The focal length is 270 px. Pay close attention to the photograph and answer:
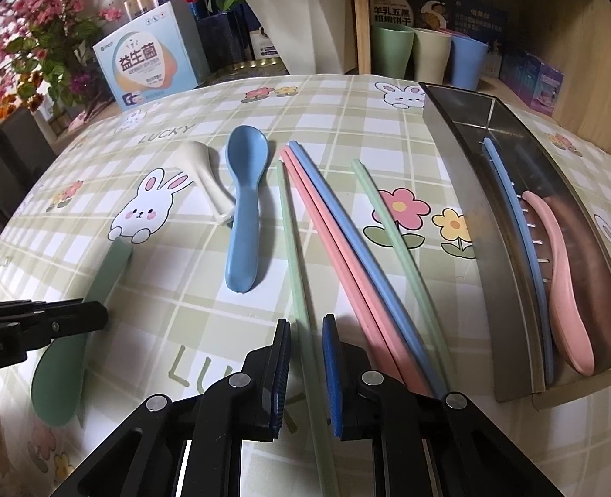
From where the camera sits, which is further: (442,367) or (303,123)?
(303,123)

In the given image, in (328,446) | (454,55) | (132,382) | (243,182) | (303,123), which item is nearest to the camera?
(328,446)

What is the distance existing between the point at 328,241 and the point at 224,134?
0.619 feet

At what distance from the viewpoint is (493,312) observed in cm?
11.0

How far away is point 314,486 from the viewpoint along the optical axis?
0.08 metres

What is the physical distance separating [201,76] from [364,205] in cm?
55.9

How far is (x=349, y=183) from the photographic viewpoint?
0.19 metres

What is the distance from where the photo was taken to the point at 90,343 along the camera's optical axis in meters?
0.13

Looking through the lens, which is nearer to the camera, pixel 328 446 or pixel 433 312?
pixel 328 446

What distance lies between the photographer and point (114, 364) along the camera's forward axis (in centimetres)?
12.4

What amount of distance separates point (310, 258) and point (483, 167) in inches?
6.92

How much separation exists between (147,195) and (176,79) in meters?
0.45

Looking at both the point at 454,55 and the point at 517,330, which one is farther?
the point at 454,55

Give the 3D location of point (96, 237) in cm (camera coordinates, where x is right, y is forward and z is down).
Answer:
(-19.5, 19.6, -1.4)

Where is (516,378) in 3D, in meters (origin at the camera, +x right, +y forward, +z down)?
(0.087, 0.076, 0.051)

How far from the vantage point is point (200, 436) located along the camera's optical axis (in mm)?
52

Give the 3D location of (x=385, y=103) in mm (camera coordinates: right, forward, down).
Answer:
(93, 276, -172)

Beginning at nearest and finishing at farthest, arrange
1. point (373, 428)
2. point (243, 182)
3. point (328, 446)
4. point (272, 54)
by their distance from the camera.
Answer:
1. point (373, 428)
2. point (328, 446)
3. point (243, 182)
4. point (272, 54)

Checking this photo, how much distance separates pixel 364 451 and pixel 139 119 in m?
0.54

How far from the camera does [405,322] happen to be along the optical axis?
0.397 feet

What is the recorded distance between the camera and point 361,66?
335 mm

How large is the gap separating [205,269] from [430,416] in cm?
14.3

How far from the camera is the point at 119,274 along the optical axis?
6.43 inches
